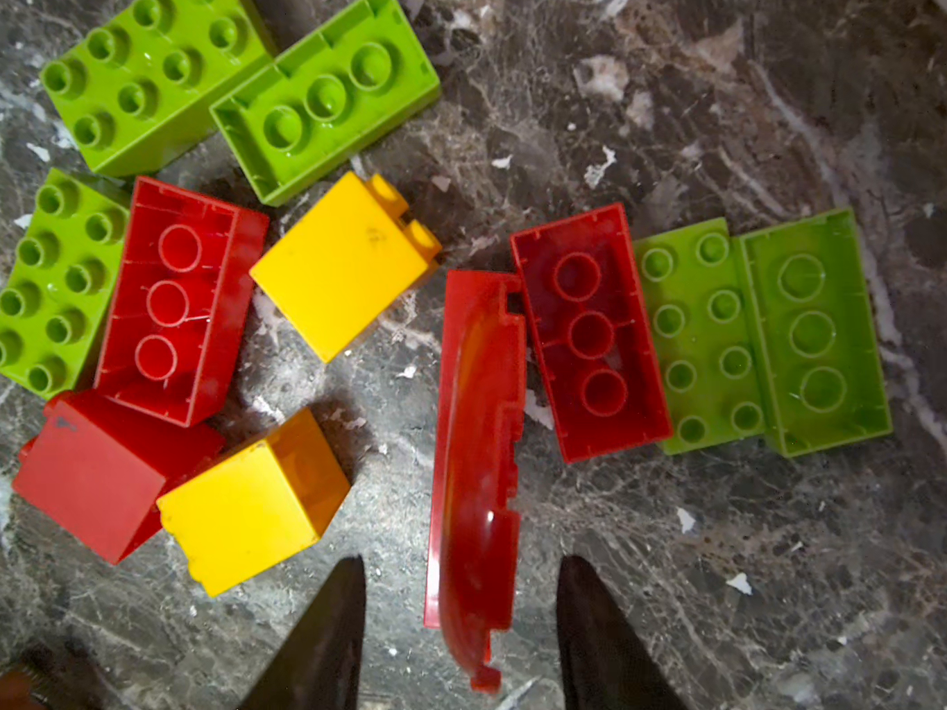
As the frame is displayed, does the yellow lego at x=349, y=258 sit down or up from the studs-up lime brick at x=136, y=84?
=> down
Looking at this photo, which direction (right or left) should the gripper shift to avoid the yellow lego at x=349, y=258?
=> right
To bring the yellow lego at x=349, y=258 to the studs-up lime brick at x=136, y=84, is the motion to the right or to the left in the image?
=> left
